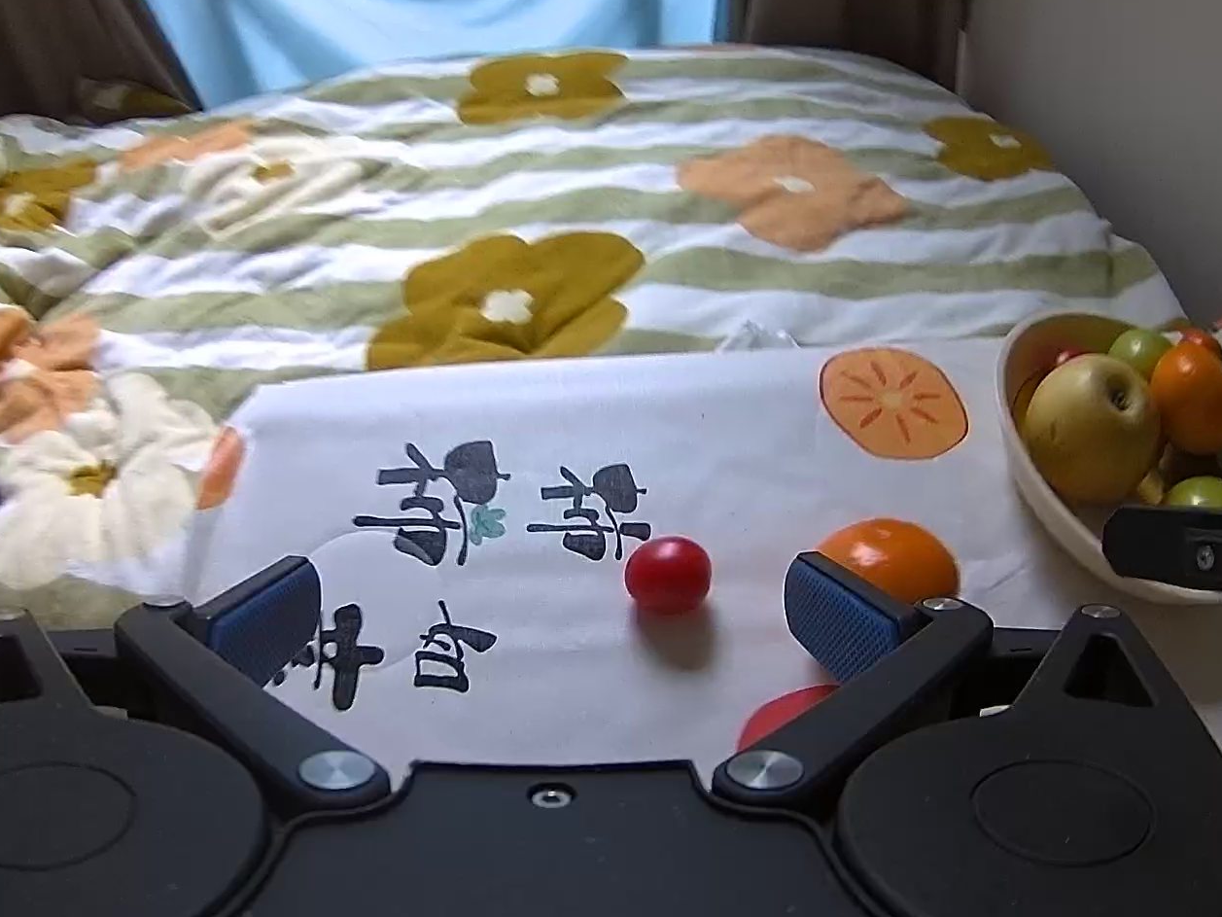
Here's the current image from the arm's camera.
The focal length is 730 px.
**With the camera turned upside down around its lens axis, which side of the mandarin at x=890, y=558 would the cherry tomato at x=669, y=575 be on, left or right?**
Right

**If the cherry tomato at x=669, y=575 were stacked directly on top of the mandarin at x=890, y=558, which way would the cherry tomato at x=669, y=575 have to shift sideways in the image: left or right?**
Right

